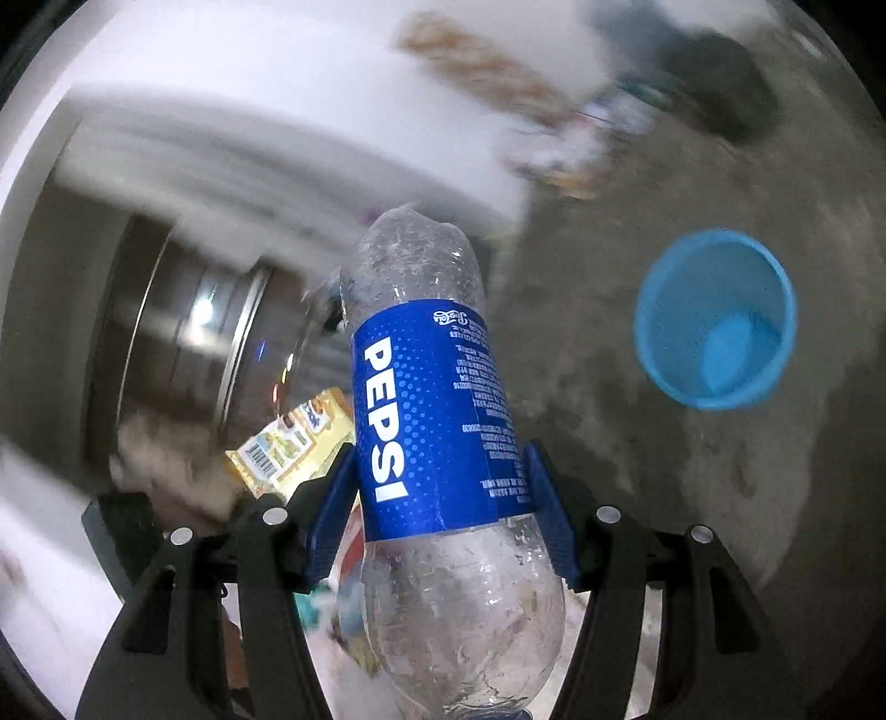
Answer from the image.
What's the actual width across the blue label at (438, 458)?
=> Around 5.1 cm.
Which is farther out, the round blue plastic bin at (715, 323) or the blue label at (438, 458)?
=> The round blue plastic bin.
